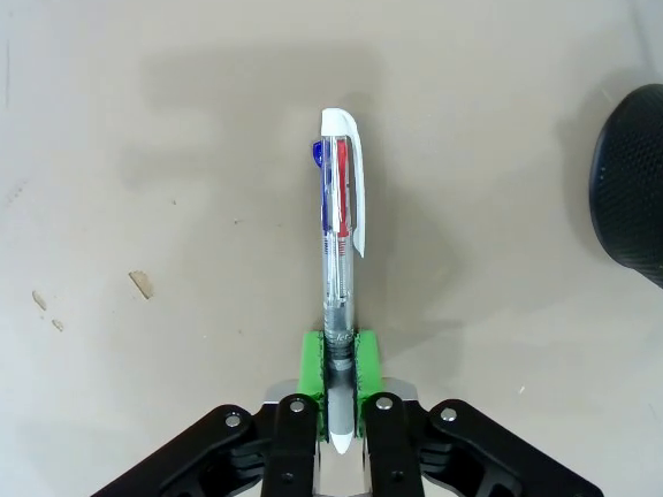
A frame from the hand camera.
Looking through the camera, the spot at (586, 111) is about 0.128 meters away.
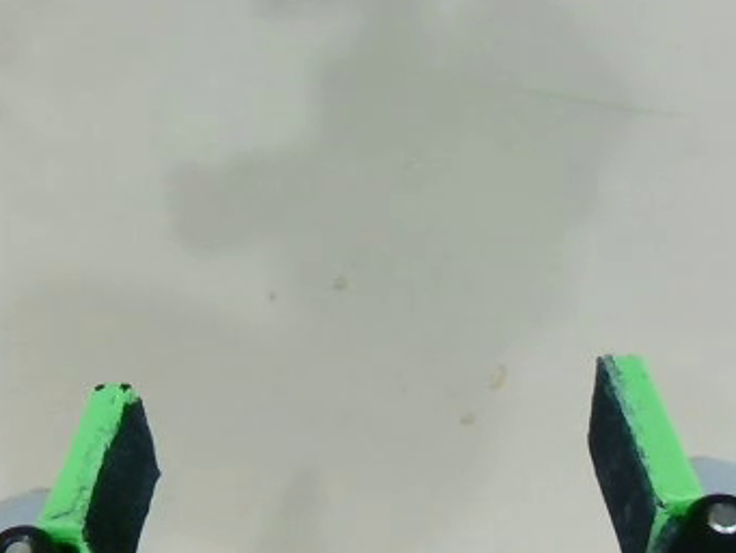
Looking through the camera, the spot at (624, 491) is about 0.113 meters away.
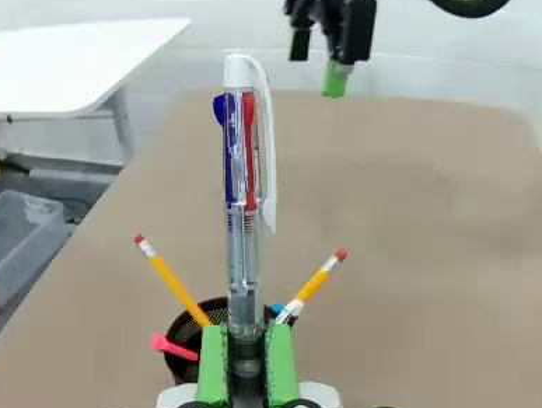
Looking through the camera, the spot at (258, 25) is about 1.780 meters away.
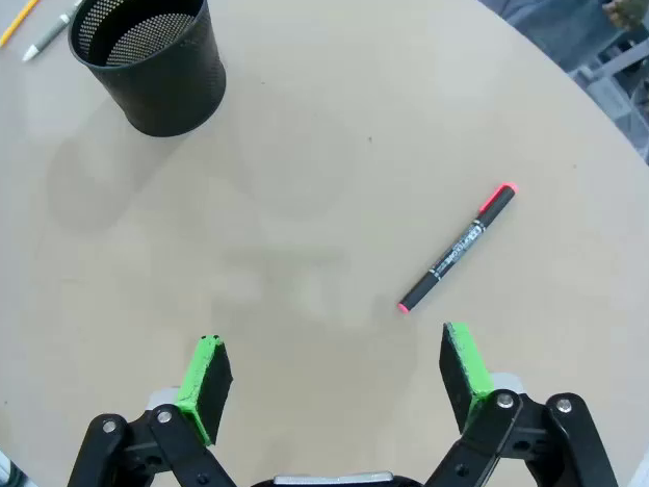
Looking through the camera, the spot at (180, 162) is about 0.243 meters away.
